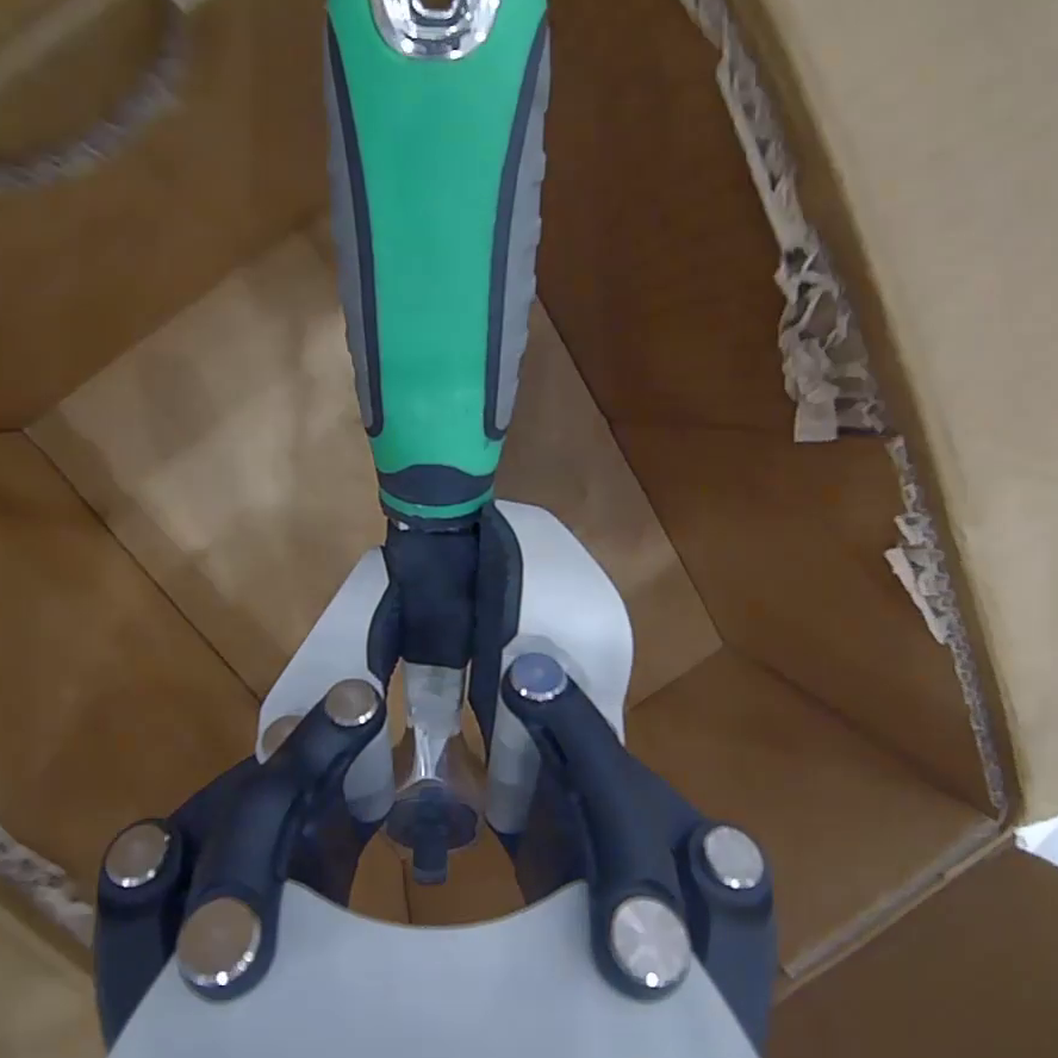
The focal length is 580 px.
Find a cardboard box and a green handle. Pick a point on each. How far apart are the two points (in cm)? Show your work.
Cardboard box: at (57, 464), depth ≈ 24.4 cm
Green handle: at (434, 136), depth ≈ 7.0 cm
Difference in the image plane ≈ 17.5 cm
Depth difference = 24.4 - 7.0 = 17.4 cm
Total distance = sqrt(difference in the image plane^2 + depth difference^2) = sqrt(17.5^2 + 17.4^2) = 24.7 cm
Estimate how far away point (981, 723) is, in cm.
17.2
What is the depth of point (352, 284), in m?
0.084
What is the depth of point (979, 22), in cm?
10.7
